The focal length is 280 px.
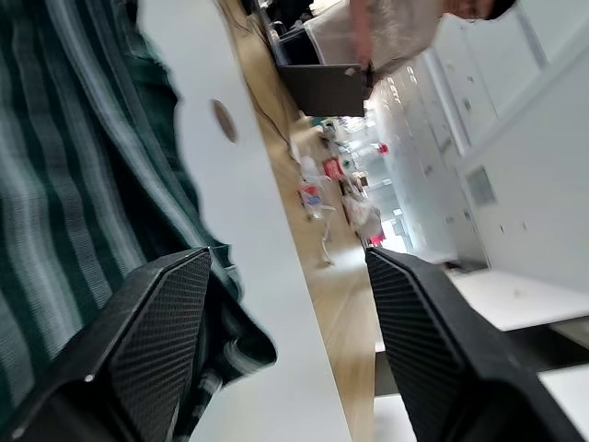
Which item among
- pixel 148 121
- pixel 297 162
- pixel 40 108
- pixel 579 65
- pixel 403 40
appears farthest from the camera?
pixel 579 65

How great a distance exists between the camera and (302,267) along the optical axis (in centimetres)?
43.8

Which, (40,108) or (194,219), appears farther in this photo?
(194,219)

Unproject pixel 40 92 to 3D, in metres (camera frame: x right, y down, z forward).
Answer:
(-0.120, -0.070, 0.131)

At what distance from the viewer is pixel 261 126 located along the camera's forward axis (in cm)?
46.6

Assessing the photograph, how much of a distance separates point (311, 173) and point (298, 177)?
58mm

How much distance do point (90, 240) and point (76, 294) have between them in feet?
0.088

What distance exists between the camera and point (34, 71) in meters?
0.130

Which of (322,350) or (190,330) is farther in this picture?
(322,350)

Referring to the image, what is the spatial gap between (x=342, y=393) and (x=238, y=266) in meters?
0.311

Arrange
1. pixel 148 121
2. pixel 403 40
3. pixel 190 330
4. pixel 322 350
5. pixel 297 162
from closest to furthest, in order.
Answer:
pixel 190 330 < pixel 148 121 < pixel 322 350 < pixel 297 162 < pixel 403 40

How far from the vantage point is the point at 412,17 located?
3.604ft

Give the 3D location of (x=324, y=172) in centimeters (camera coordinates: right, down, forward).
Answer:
(9.5, -19.5, 82.6)

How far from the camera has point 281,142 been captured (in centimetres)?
55.6

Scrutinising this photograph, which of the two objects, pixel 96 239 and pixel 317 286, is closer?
pixel 96 239

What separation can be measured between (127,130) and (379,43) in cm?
130.6

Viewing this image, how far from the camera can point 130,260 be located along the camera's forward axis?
0.147m

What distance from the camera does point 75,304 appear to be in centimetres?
11.8

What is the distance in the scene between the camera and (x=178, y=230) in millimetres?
179

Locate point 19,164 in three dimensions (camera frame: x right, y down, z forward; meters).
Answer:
(-0.114, -0.031, 0.115)

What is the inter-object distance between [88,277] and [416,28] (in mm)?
1458

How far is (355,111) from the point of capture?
93.9 centimetres

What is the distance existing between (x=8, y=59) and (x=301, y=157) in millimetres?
612
